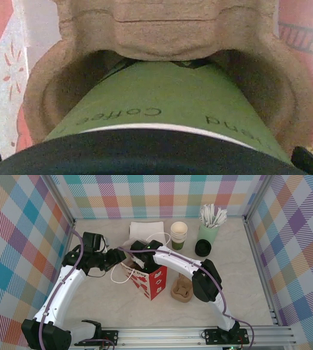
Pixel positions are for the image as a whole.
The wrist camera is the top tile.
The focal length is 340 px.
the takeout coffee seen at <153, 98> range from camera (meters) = 0.08
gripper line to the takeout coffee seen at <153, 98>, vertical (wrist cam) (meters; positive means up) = +0.03
